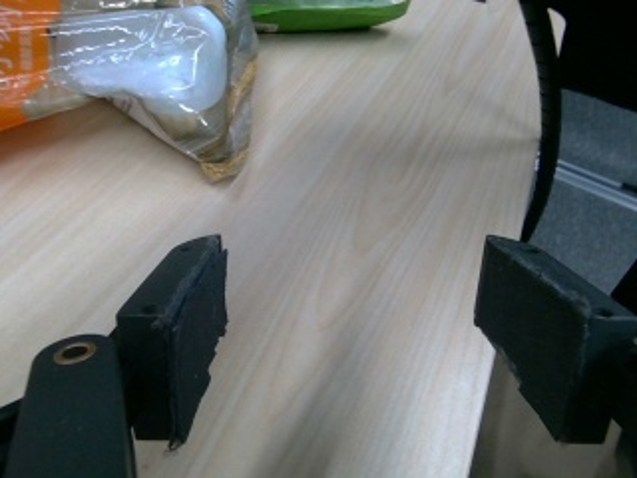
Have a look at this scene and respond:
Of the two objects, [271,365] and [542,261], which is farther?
[271,365]

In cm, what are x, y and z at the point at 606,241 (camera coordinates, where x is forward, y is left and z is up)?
(110.2, -73.5, -0.8)

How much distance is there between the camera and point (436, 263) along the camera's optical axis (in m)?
0.20

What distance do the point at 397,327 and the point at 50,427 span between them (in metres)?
0.14

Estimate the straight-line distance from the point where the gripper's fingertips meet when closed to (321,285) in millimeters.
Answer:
76

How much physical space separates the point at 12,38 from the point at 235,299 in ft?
0.55

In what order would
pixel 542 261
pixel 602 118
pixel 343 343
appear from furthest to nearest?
pixel 602 118
pixel 343 343
pixel 542 261

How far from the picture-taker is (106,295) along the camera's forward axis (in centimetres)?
17.2

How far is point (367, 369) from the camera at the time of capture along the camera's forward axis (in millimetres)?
168

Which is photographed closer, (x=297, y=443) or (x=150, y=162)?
(x=297, y=443)

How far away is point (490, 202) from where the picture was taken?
0.763ft

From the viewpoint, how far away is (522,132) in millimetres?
274

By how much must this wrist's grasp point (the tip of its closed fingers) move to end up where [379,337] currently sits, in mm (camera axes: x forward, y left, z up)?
(63, -16, -33)

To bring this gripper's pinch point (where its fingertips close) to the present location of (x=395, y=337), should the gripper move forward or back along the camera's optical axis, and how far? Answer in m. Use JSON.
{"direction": "forward", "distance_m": 0.064}

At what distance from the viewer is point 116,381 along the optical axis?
0.06 metres

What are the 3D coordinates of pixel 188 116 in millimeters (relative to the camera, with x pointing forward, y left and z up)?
(200, 61, 57)

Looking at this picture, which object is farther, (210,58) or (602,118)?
(602,118)

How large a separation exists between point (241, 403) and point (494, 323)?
95 millimetres

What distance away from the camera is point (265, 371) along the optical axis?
16.2 cm

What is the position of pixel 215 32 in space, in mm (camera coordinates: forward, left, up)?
(220, 52, 106)

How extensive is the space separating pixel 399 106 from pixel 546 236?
0.97 m

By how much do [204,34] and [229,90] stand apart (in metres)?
0.03

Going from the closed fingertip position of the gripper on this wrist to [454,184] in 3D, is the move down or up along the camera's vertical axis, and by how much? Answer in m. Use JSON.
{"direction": "up", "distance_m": 0.038}

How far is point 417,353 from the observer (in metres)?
0.17

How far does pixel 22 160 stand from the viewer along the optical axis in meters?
0.21

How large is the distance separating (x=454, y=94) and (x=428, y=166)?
0.08m

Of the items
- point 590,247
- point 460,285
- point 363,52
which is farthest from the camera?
point 590,247
